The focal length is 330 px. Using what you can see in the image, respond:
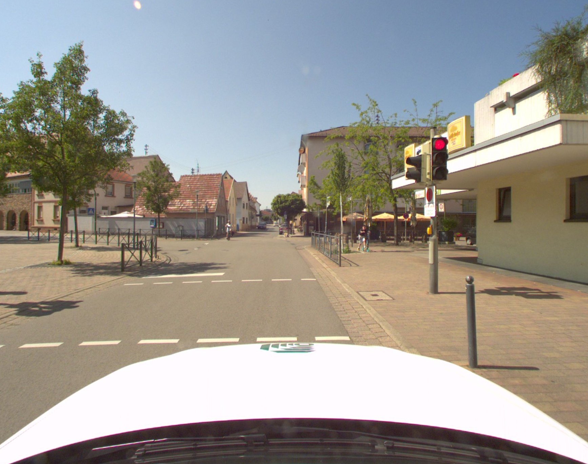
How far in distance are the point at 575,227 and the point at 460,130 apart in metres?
3.32

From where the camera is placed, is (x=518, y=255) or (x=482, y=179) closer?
(x=518, y=255)

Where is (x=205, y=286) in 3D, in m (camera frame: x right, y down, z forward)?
(-2.11, 1.25, 7.69)

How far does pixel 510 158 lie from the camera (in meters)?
7.18

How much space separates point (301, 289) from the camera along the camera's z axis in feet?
23.5

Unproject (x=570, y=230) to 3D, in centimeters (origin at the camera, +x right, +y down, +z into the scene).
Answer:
(631, -4, 781)

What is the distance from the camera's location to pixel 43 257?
14.7m

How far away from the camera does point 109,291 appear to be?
7.37m

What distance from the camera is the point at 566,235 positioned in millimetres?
7912

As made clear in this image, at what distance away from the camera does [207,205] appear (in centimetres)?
3334

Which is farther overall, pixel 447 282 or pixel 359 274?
pixel 359 274

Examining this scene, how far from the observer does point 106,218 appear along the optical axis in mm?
35874

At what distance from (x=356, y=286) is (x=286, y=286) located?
5.11 ft

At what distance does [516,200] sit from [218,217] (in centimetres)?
3434

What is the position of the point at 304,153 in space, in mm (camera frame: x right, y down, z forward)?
(1299, -11984, 50252)

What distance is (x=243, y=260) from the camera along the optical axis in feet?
45.0

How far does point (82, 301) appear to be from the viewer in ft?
21.4

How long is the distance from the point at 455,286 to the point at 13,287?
397 inches

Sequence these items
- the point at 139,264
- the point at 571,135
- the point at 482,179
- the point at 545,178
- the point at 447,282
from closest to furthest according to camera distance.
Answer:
the point at 571,135
the point at 447,282
the point at 545,178
the point at 482,179
the point at 139,264

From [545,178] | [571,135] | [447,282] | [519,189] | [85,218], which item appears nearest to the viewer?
[571,135]

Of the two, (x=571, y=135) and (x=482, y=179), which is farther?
(x=482, y=179)

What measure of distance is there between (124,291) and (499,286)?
26.4 feet

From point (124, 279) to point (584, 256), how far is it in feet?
37.1
